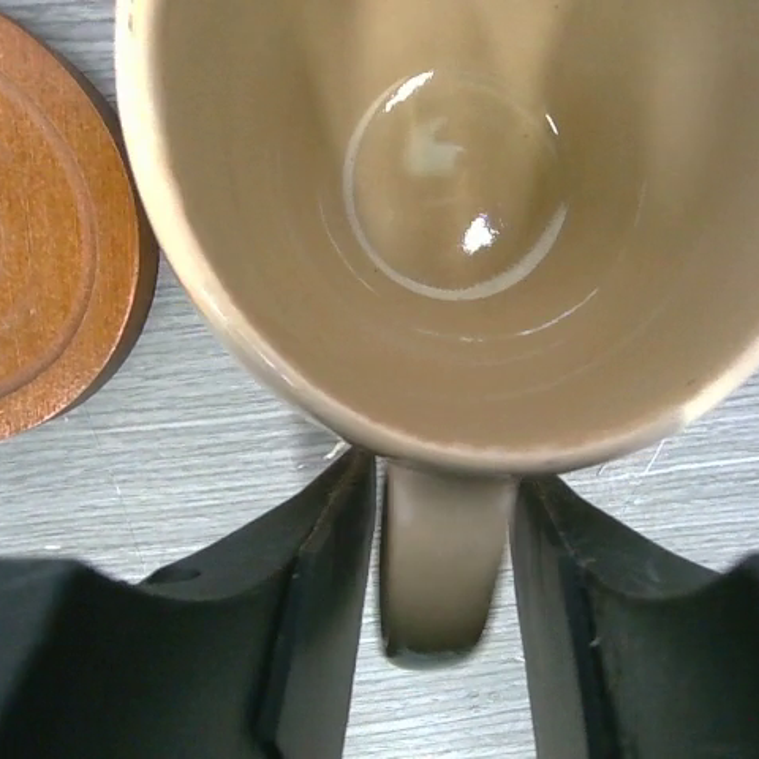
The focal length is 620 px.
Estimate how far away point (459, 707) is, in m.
0.193
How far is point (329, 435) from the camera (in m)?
0.173
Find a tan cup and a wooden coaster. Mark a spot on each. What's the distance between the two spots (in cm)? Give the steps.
Tan cup: at (497, 207), depth ≈ 14.3 cm
Wooden coaster: at (15, 269), depth ≈ 15.2 cm
Offset in the image plane ≈ 11.9 cm
Depth offset = 15.2 − 14.3 = 0.9 cm
Total distance = √(offset in the image plane² + depth offset²) = √(11.9² + 0.9²) = 11.9 cm
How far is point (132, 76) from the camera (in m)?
0.073
